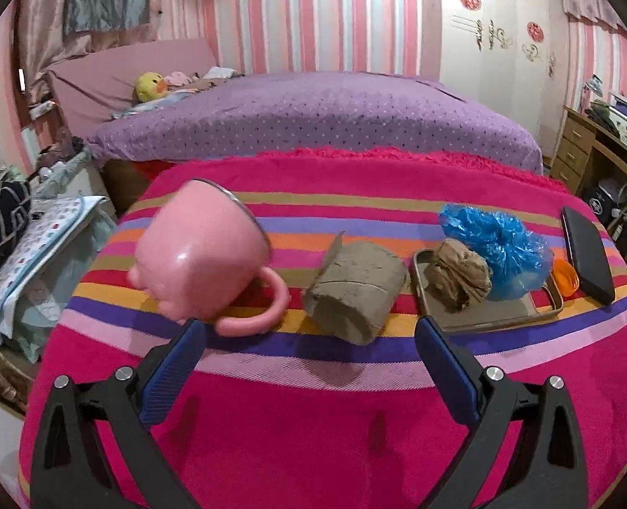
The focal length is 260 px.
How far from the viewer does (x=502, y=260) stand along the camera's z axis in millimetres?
140

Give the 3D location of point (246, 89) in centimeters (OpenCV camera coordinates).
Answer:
(-35.6, -88.2, 114.5)

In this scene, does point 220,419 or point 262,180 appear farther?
point 262,180

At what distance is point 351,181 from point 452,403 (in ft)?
0.748

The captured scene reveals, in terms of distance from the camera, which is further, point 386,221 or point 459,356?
point 386,221

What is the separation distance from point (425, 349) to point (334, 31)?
111.68 inches

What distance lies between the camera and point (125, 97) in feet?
3.519

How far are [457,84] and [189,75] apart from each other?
2.331 meters

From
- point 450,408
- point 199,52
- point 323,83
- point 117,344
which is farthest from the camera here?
point 199,52

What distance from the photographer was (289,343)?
149mm

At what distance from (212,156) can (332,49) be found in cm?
210.5

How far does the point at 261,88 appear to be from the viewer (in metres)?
1.102

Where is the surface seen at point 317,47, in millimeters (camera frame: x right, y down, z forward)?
(47, -2066, 1980)

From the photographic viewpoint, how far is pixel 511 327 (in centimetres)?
14.6

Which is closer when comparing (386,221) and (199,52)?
(386,221)

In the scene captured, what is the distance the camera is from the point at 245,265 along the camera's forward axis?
14.4cm

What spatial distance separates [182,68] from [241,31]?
0.849m

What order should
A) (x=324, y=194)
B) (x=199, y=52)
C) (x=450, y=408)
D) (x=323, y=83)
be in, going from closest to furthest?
(x=450, y=408) → (x=324, y=194) → (x=323, y=83) → (x=199, y=52)

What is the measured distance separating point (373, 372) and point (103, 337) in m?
0.191

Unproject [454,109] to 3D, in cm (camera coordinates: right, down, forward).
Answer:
(54.0, -54.3, 75.8)

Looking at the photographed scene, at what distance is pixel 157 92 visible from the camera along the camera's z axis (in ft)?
3.879

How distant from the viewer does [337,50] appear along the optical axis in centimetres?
198.6

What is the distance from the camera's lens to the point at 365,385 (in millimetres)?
130
